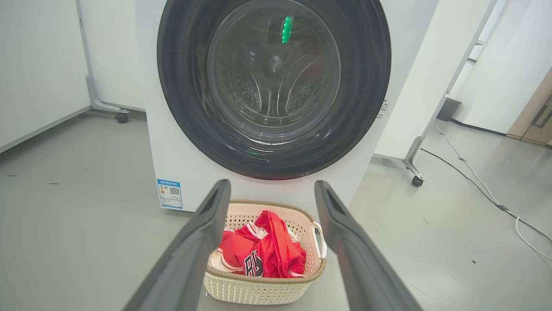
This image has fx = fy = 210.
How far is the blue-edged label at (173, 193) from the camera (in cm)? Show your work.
Physical size: about 7.0 cm
Endpoints: (159, 194), (181, 193)
Size in pixels = sqrt((181 - 159)^2 + (194 - 193)^2) = 22 px
Distance from the camera = focal length * physical size / size in pixels = 210 * 7.0 / 22 = 66.8 cm
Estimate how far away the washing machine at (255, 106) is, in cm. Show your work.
Physical size: about 61.0 cm
Endpoints: (145, 106), (393, 106)
Size in pixels = 393 - 145 = 248 px
Distance from the camera = focal length * physical size / size in pixels = 210 * 61.0 / 248 = 51.7 cm
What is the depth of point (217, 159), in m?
0.554
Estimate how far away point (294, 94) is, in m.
0.530
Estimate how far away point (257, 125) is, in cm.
54.9
